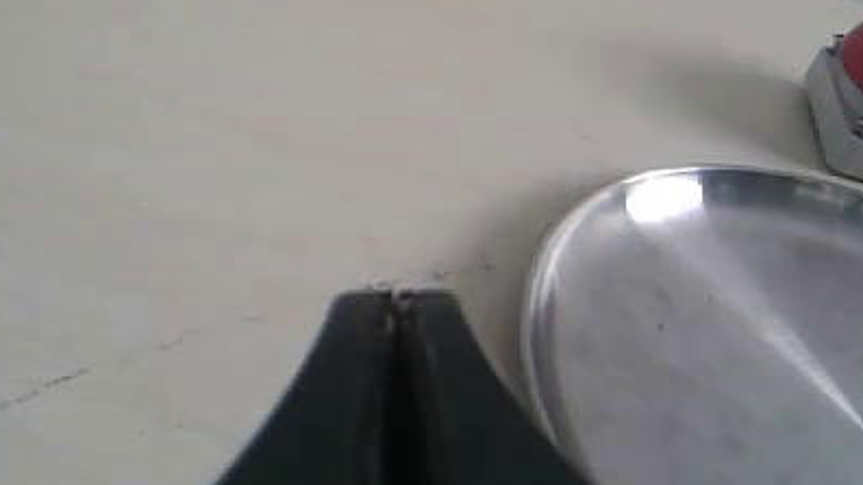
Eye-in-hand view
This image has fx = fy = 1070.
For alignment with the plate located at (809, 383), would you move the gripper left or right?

Right

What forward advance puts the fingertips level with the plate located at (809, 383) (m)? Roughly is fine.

0.23 m

